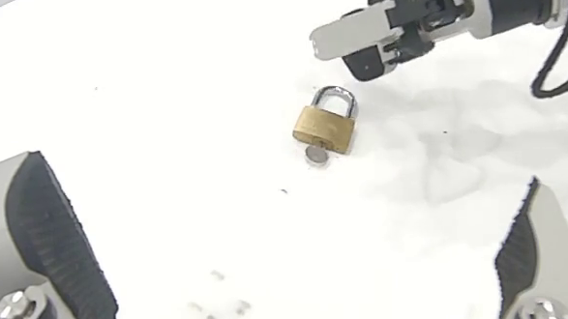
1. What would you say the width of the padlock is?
42 millimetres.
